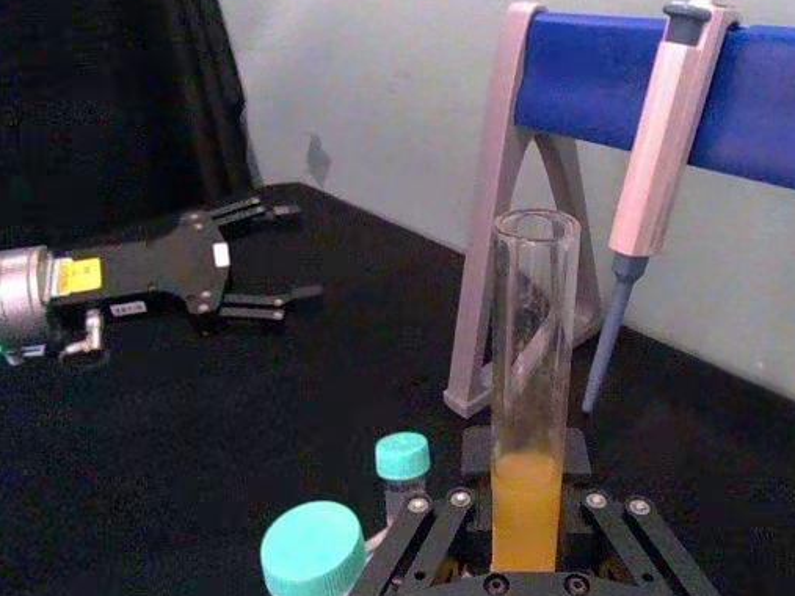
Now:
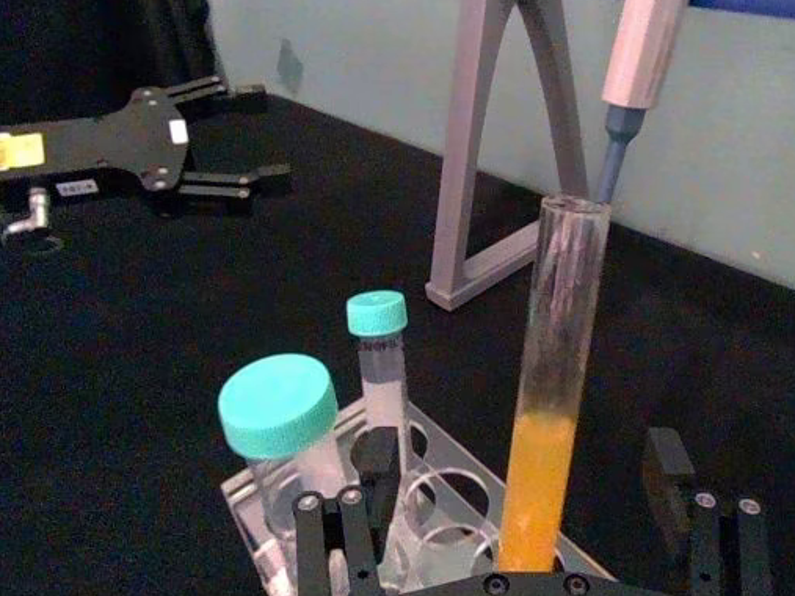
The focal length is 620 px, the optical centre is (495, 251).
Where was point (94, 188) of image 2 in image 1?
[143, 309]
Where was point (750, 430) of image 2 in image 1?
[754, 554]
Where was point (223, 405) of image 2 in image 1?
[264, 551]
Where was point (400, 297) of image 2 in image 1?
[424, 440]
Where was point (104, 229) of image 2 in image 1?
[141, 325]
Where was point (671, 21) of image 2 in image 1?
[671, 181]
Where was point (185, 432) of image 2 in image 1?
[215, 542]
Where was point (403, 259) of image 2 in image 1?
[423, 362]
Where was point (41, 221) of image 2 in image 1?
[96, 343]
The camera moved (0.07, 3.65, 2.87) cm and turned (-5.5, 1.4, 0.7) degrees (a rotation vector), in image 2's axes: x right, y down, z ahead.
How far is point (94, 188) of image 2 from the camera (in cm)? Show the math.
Match in image 1: (143, 309)
Lens distortion: small
Corrected for the turn = (143, 309) rotated by (5.5, -1.4, -0.7) degrees = (125, 254)
Disparity in y = 254 − 188 = 66 px
Pixels from centre = 254 − 251 = 3 px
Depth = (focal length × move down − pixels from centre × move ahead) / disparity = (620 × 3.65 − 3 × 2.87) / 66 = (2263 − 8.61) / 66 = 2254.39 / 66 = 34.2 cm
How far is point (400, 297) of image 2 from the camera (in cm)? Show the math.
Match in image 1: (424, 440)
Lens distortion: small
Corrected for the turn = (424, 440) rotated by (5.5, -1.4, -0.7) degrees = (412, 378)
Disparity in y = 378 − 297 = 81 px
Pixels from centre = 378 − 251 = 127 px
Depth = (focal length × move down − pixels from centre × move ahead) / disparity = (620 × 3.65 − 127 × 2.87) / 81 = (2263 − 364.49) / 81 = 1898.51 / 81 = 23.4 cm
